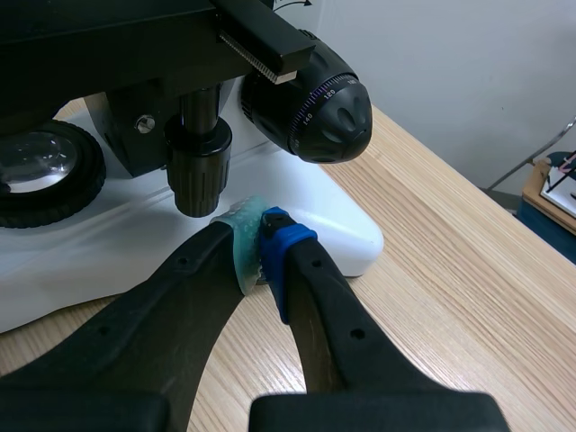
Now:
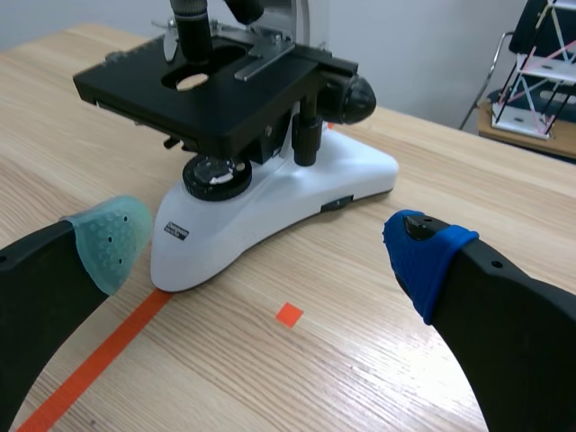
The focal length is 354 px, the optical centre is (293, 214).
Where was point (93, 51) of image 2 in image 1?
out of view
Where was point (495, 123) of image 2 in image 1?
[546, 192]
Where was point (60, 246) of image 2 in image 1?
on the gripper
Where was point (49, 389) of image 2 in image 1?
out of view
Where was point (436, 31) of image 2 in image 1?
[520, 58]
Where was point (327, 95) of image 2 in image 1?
[276, 95]
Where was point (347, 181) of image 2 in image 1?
hidden
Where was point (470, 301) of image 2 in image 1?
on the gripper
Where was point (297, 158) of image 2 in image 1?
[177, 195]
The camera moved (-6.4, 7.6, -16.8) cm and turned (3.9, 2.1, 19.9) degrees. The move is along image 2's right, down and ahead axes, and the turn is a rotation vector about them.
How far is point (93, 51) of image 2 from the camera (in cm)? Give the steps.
Same point in image 1: out of view, so can't triangulate
Estimated depth ≈ 69.2 cm
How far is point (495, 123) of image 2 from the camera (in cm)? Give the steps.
Same point in image 1: (546, 192)
Lens distortion: small
Without the rotation = (546, 192) rotated by (-3.9, -2.1, -19.9) degrees = (507, 136)
Parallax in y = 136 - 123 = 13 px
Pixels from centre = 136 - 214 = -78 px
Depth = (focal length × move down - pixels from centre × move ahead) / parallax = (354 × 7.6 - (-78) × (-16.8)) / 13 = (2690.4 - 1310.4) / 13 = 1380 / 13 = 106.2 cm
